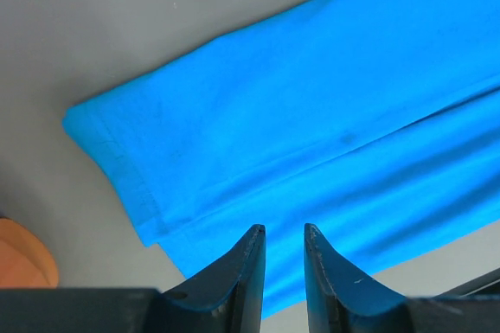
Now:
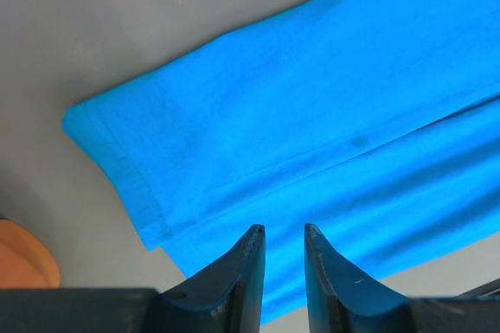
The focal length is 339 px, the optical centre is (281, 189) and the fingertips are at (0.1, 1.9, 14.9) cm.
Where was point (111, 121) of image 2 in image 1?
[109, 121]
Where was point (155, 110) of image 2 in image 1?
[151, 110]
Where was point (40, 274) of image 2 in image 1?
[40, 272]
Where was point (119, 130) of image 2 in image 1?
[117, 129]
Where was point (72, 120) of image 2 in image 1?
[72, 120]
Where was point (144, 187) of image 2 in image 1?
[141, 184]
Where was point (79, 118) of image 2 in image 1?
[78, 118]
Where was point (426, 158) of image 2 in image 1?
[416, 154]
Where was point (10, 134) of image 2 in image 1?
[12, 134]
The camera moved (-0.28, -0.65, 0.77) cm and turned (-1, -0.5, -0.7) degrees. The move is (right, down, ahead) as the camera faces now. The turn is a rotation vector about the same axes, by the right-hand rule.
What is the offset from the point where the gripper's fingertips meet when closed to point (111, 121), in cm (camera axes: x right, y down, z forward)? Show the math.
Match in image 1: (109, 121)
Lens distortion: small
Without the rotation = (109, 121) rotated by (1, 0.5, 0.7) degrees = (113, 113)
Shift in y = 113 - 121 = -8 px, too small to triangulate
Depth ~ 19.6 cm
Right of the camera = (x - centre x) * depth / focal length = (111 - 281) * 19.6 / 339 = -9.8 cm
Down from the camera = (y - centre y) * depth / focal length = (121 - 189) * 19.6 / 339 = -3.9 cm
From the fingertips = (right, down, depth) - fingertips = (-9.8, -3.9, 19.6) - (0.1, 1.9, 14.9) = (-9.9, -5.8, 4.7) cm
Between the fingers? no
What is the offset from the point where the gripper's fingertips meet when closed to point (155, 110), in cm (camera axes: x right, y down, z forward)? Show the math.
Match in image 1: (151, 110)
Lens distortion: small
Without the rotation = (151, 110) rotated by (1, 0.5, 0.7) degrees = (155, 102)
Shift in y = 102 - 110 = -8 px, too small to triangulate
Depth ~ 20.1 cm
Right of the camera = (x - centre x) * depth / focal length = (155 - 281) * 20.1 / 339 = -7.5 cm
Down from the camera = (y - centre y) * depth / focal length = (110 - 189) * 20.1 / 339 = -4.7 cm
From the fingertips = (right, down, depth) - fingertips = (-7.5, -4.7, 20.1) - (0.1, 1.9, 14.9) = (-7.6, -6.6, 5.2) cm
Between the fingers? no
